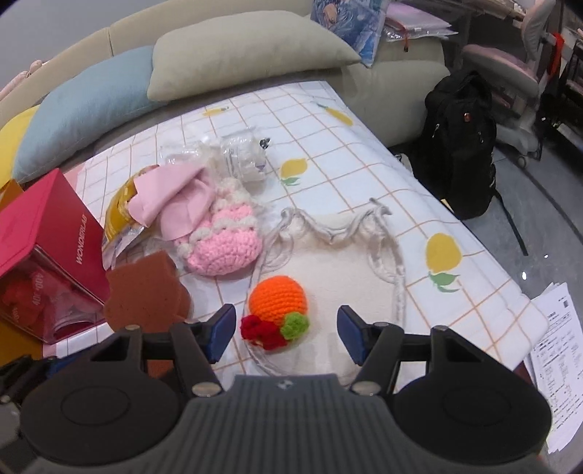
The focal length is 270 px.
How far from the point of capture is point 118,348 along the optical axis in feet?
0.244

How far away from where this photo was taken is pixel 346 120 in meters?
0.426

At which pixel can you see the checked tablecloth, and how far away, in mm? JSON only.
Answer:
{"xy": [364, 153], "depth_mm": 321}

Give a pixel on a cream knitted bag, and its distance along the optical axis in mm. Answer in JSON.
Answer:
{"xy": [349, 255], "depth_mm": 233}

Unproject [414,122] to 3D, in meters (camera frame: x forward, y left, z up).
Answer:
(0.692, -0.378, 0.366)

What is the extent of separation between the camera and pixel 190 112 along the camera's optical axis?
1.502 ft

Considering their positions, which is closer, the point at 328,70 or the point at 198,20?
the point at 328,70

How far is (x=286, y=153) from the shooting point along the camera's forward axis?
339 mm

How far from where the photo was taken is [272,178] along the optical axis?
31.3 cm

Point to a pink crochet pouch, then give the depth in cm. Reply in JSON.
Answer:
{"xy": [222, 248], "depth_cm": 22.1}

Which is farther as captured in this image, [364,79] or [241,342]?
[364,79]

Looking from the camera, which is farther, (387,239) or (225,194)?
(225,194)

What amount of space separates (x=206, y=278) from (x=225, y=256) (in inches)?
1.58

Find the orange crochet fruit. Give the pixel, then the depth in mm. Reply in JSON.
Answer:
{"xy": [278, 297], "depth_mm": 184}

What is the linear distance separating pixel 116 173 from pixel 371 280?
1.325ft

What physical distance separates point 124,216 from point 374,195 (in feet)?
0.845

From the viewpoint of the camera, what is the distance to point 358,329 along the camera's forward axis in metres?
0.106

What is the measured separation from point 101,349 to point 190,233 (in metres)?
0.179

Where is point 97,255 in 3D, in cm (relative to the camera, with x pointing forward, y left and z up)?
(24.1, 20.1, -1.0)

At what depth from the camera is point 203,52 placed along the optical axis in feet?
1.405

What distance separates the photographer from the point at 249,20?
0.514 meters
